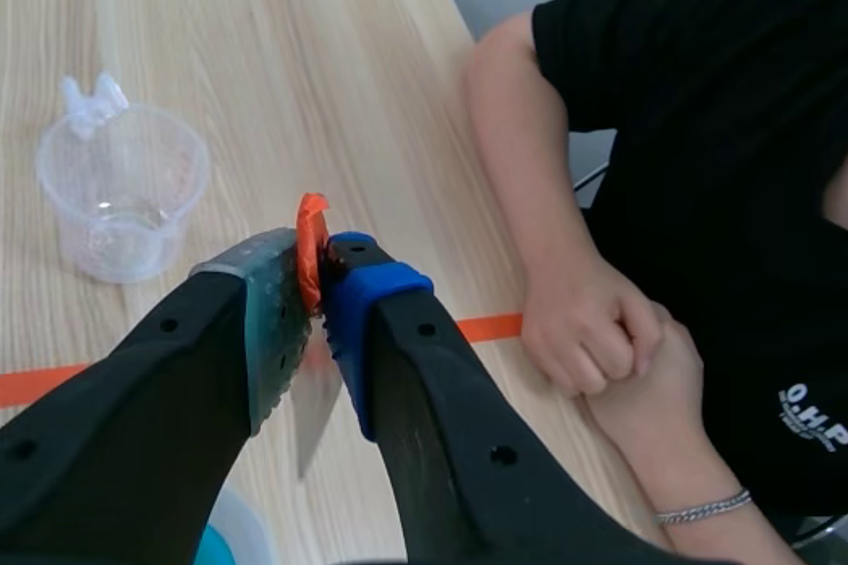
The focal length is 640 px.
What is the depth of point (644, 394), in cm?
45.9
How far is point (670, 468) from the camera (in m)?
0.445
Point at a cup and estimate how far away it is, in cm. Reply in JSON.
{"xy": [120, 164], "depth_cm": 42.2}
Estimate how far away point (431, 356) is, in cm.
8.3
